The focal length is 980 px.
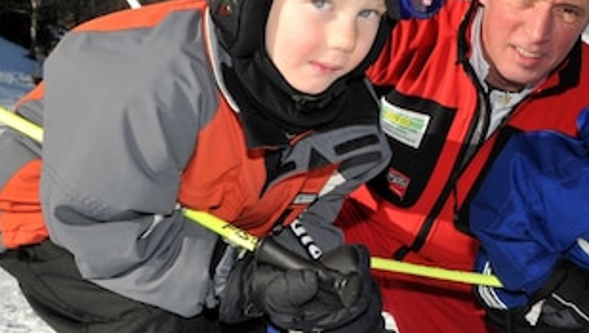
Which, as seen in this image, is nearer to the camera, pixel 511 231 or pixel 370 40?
pixel 370 40

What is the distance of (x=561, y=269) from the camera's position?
267cm

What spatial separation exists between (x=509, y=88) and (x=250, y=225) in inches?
46.2

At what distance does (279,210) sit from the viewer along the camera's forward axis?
2.57m

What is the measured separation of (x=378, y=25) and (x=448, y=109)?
109cm

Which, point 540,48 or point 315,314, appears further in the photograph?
point 540,48

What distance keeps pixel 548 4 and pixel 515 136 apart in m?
0.44

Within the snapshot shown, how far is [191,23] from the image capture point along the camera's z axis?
2255 mm

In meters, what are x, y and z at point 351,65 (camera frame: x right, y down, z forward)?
(0.13, -0.23, 2.22)

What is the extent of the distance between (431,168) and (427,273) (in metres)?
0.68

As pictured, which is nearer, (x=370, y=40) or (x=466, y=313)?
(x=370, y=40)

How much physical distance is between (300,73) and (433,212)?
4.46ft

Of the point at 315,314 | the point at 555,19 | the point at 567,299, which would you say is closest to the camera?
the point at 315,314

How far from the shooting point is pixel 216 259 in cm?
226

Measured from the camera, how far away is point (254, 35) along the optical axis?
214 centimetres

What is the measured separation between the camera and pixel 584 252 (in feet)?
8.68

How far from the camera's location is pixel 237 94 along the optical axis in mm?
2187

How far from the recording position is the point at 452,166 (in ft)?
10.9

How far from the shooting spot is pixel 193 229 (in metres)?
2.26

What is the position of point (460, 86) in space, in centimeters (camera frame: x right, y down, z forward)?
(57, -27, 331)

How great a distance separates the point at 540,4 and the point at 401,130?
631mm

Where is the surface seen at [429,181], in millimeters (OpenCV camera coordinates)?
(467, 52, 3351)

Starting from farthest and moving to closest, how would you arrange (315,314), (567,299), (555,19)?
(555,19), (567,299), (315,314)
